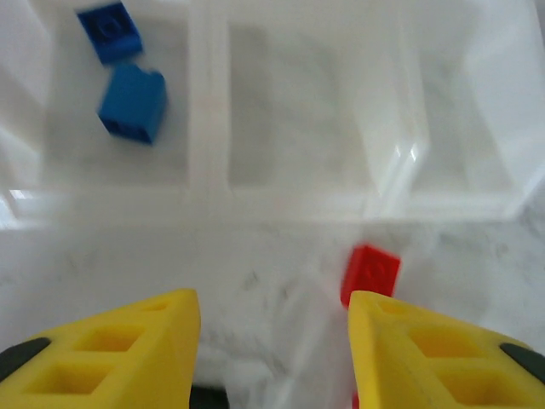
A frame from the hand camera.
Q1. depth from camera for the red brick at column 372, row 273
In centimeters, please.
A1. Maybe 23.9 centimeters.

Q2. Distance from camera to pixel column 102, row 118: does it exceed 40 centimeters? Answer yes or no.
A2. No

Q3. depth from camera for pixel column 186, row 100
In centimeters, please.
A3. The depth is 25.5 centimeters.

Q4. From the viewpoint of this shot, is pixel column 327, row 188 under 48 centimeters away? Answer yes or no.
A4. Yes

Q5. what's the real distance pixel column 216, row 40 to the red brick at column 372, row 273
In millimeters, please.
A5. They're about 183 millimeters apart.

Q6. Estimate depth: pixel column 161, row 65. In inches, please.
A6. Around 10.1 inches.

